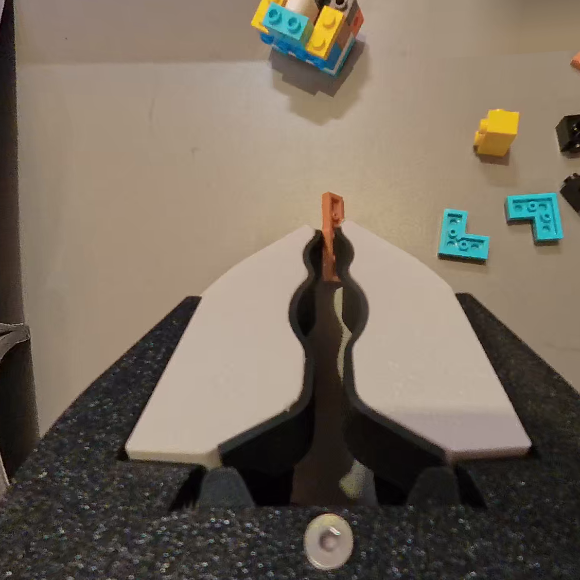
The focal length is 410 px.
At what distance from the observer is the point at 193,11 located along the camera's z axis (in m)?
0.18

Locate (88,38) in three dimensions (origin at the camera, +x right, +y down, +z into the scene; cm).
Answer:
(-8.8, -11.4, 18.8)

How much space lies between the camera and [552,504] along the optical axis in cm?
5.6

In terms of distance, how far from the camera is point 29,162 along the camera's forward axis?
0.18 metres

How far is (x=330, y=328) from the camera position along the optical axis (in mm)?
144

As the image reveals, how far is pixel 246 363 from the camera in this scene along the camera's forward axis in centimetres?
8.1

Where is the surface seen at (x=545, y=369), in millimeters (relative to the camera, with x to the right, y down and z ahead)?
(48, 14, 73)

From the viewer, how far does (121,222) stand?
0.554 ft

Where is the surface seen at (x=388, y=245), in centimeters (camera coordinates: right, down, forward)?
(2.8, -1.3, 11.1)

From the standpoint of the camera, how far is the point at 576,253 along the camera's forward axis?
12.9 centimetres

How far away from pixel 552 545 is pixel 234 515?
39mm

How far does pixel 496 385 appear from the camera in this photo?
0.236ft

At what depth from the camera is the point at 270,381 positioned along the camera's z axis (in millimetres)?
77
